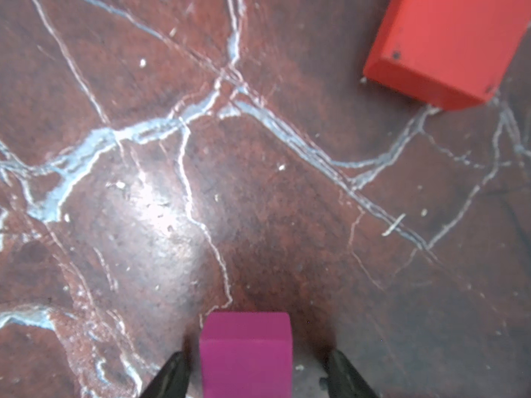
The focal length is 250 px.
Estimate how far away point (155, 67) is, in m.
0.077
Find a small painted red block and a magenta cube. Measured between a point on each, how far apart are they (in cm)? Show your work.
Small painted red block: pixel (444, 49), depth ≈ 6.0 cm
Magenta cube: pixel (247, 340), depth ≈ 7.9 cm
Offset in the image plane ≈ 8.7 cm
Depth offset = 7.9 - 6.0 = 1.9 cm
Total distance = sqrt(offset in the image plane^2 + depth offset^2) = sqrt(8.7^2 + 1.9^2) = 8.9 cm
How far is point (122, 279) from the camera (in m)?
0.093
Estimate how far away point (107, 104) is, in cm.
8.0
